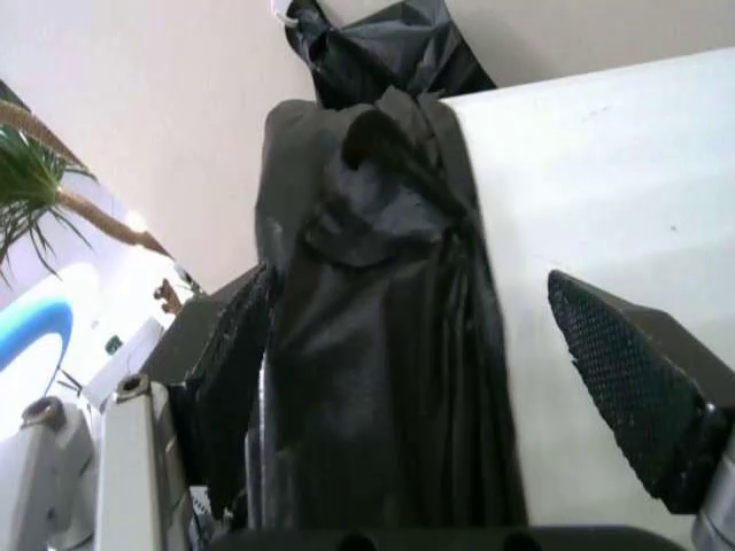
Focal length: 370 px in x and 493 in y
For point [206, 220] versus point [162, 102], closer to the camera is point [162, 102].
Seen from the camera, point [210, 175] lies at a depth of 67.0 cm.
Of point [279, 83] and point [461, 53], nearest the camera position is point [461, 53].
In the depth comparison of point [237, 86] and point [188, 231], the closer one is point [237, 86].
